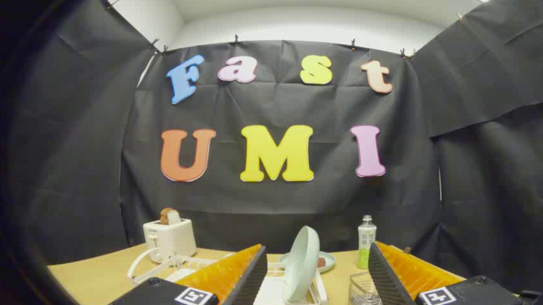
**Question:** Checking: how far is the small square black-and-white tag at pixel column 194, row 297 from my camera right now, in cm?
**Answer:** About 6.2 centimetres.

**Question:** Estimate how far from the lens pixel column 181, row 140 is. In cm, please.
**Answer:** The depth is 104.2 centimetres.

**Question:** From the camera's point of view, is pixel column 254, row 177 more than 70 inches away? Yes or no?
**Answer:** no

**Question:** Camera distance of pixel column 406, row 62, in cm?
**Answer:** It's about 104.8 centimetres away.

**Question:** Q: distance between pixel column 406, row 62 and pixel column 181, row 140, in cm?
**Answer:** Estimated: 149.8 centimetres.

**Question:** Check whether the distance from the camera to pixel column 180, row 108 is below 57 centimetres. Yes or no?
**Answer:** no

